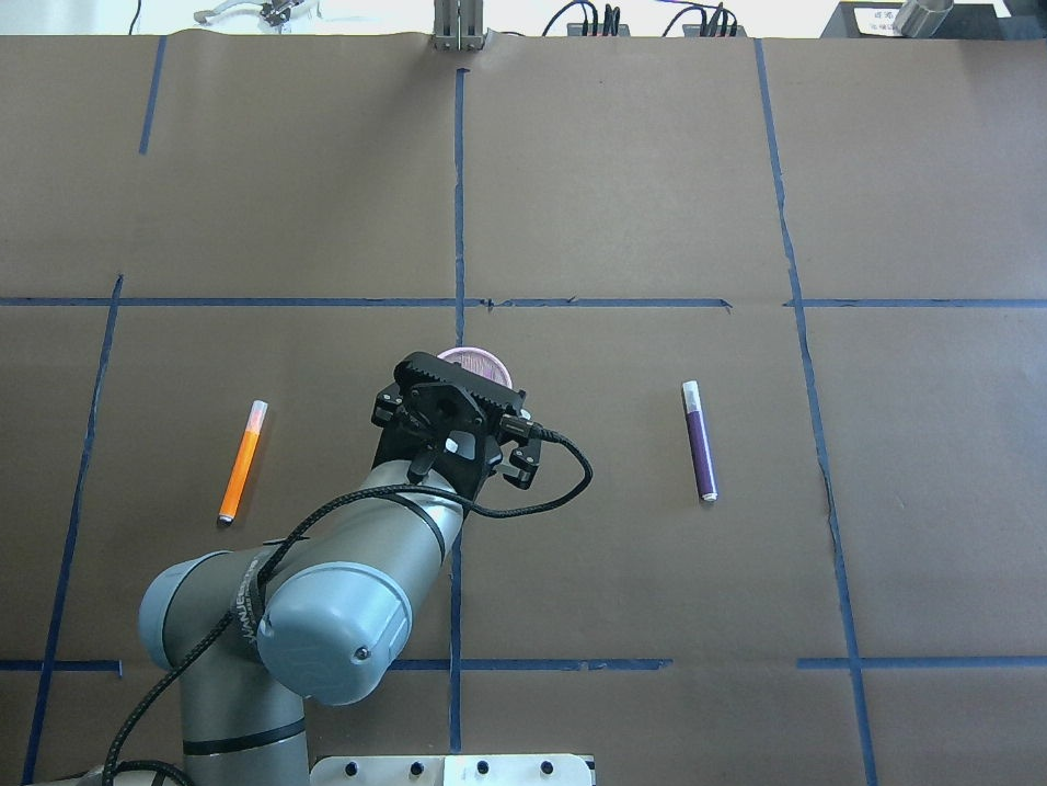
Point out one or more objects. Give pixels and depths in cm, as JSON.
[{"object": "small metal cup", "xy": [920, 19], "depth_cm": 107.5}, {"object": "black power strip", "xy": [589, 25], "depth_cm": 112.8}, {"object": "aluminium frame post", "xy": [458, 24], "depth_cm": 99.3}]
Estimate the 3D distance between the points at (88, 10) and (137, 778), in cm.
117.8
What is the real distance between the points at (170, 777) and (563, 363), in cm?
56.3
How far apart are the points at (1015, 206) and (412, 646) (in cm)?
89.4
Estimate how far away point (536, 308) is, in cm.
89.8
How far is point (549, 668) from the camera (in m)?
0.76
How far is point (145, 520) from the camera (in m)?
0.80
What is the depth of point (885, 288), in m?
0.91
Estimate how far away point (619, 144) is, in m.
0.98
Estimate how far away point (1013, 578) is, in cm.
79.2
